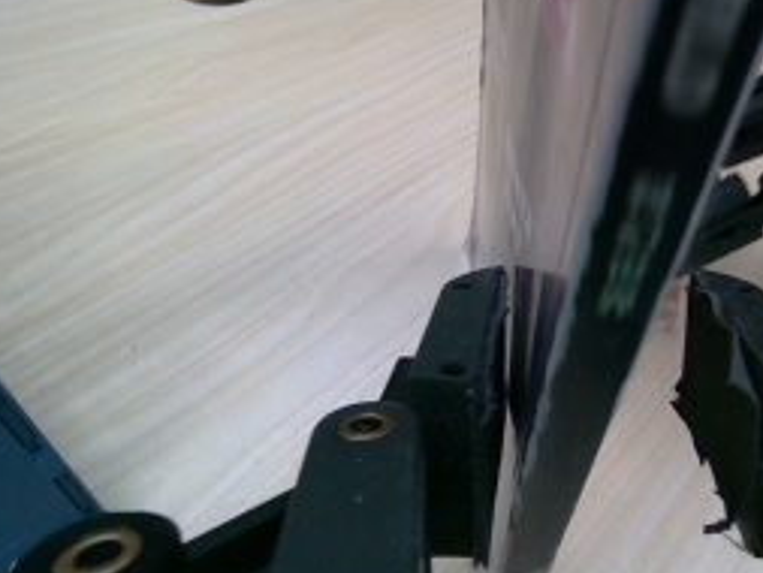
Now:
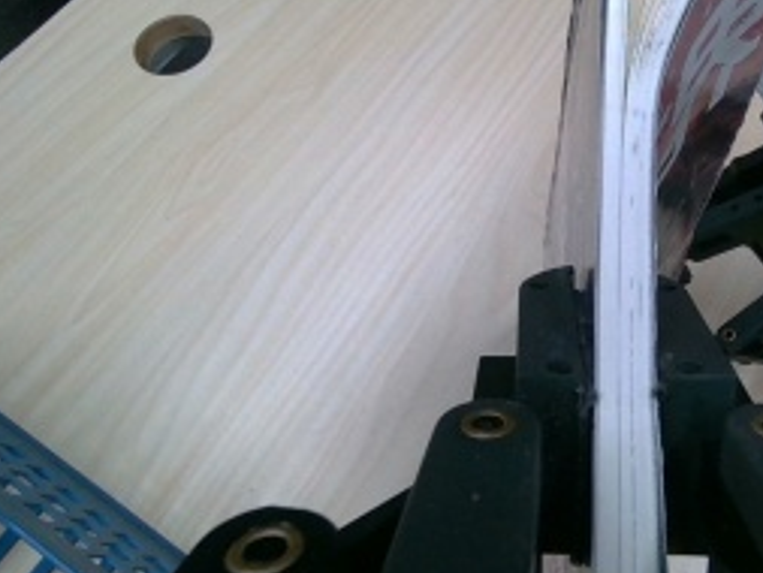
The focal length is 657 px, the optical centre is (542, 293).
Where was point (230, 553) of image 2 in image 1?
on the gripper
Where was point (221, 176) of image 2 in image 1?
[225, 79]
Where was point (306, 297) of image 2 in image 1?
[277, 185]
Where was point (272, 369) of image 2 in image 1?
[213, 237]
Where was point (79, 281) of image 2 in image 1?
[26, 123]
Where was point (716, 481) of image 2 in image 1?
on the gripper
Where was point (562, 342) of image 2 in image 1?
on the gripper
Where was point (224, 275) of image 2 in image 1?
[193, 151]
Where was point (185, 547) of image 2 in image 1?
[16, 390]
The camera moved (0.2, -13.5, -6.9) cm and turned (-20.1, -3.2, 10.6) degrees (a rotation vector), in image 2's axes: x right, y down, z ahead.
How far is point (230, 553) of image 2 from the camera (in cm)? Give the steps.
Match in image 1: it moves with the camera, so can't triangulate
Estimated depth ≈ 6.0 cm
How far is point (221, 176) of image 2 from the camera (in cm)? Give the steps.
Match in image 1: (225, 79)
Lens distortion: small
With the camera's turn undone = (225, 79) rotated by (20.1, 3.2, -10.6) degrees = (154, -134)
Shift in y = -134 - 176 = -310 px
Pixels from centre = -134 - 293 = -427 px
Depth = (focal length × move down - pixels from centre × move ahead) / shift = (657 × (-13.5) - (-427) × (-6.9)) / (-310) = (-8869.5 - 2946.3) / (-310) = -11815.8 / (-310) = 38.1 cm
